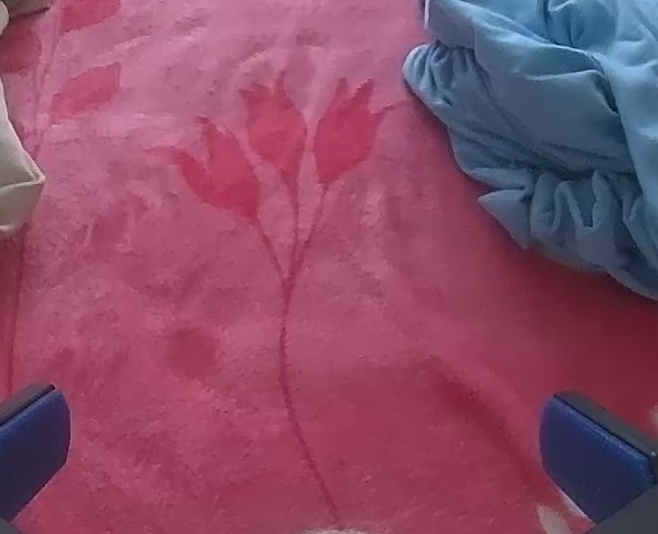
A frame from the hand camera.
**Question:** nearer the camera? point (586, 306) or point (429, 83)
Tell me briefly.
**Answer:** Looks like point (586, 306).

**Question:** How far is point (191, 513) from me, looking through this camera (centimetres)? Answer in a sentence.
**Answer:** That's 28.0 cm.

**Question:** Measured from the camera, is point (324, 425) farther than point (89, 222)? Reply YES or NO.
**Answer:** NO

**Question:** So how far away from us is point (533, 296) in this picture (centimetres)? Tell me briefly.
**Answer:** Close to 32.9 cm.

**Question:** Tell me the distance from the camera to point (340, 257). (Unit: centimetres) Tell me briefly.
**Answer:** Roughly 34.8 cm from the viewpoint.

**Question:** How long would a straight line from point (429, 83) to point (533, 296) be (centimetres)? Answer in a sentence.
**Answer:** I'd say 13.7 cm.

